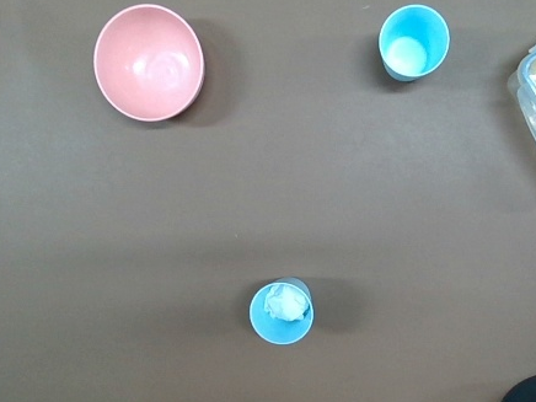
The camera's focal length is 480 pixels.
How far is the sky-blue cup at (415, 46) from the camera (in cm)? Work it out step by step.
True span ≈ 8.5 cm
Edge pixels: (403, 8), (425, 74)
Apparent span = √((425 − 403)² + (74 − 8)²) = 70 px
Depth = focal length × true span / apparent span = 480 × 8.5 / 70 = 58.3 cm
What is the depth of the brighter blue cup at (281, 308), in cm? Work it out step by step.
True span ≈ 8.4 cm
Edge pixels: (281, 278), (281, 344)
Apparent span = 344 − 278 = 66 px
Depth = focal length × true span / apparent span = 480 × 8.4 / 66 = 61.1 cm
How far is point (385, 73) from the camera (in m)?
0.602
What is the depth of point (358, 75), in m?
0.604
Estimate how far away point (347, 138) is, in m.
0.616
